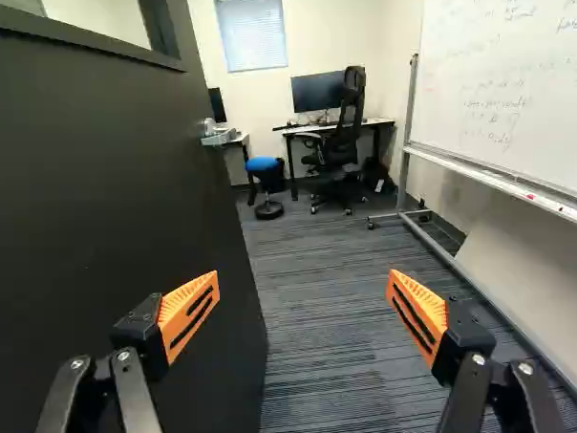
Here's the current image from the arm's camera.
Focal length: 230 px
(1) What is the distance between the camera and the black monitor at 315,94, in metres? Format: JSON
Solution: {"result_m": 2.574}
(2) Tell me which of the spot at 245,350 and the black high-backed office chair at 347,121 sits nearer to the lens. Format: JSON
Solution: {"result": "spot at 245,350"}
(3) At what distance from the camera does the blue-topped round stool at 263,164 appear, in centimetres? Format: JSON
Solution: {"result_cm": 217.9}
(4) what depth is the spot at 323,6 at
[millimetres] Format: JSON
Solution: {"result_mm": 2460}
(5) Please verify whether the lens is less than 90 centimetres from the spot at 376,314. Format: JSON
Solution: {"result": false}
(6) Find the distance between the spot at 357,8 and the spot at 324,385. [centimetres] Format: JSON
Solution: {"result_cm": 335.9}
